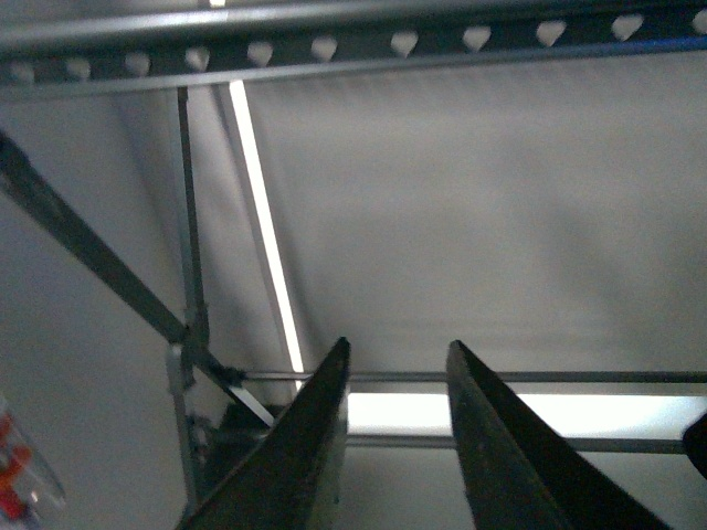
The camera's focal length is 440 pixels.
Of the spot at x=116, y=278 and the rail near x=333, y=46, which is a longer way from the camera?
spot at x=116, y=278
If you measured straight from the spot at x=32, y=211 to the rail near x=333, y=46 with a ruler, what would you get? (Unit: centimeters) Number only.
44.8
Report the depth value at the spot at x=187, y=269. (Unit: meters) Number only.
0.860
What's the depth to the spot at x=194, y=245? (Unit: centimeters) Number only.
85.4
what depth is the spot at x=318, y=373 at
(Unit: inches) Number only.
3.3
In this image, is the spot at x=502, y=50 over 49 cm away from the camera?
no
